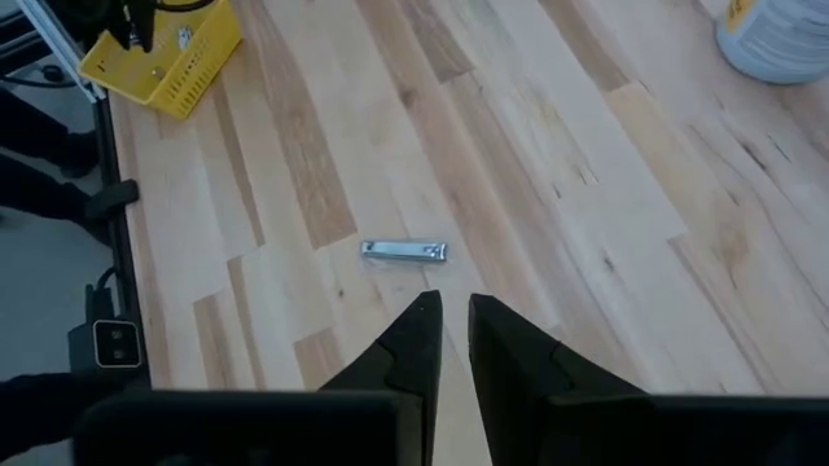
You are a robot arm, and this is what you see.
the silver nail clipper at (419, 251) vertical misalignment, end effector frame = down 0.09 m
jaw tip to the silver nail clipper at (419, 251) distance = 0.26 m
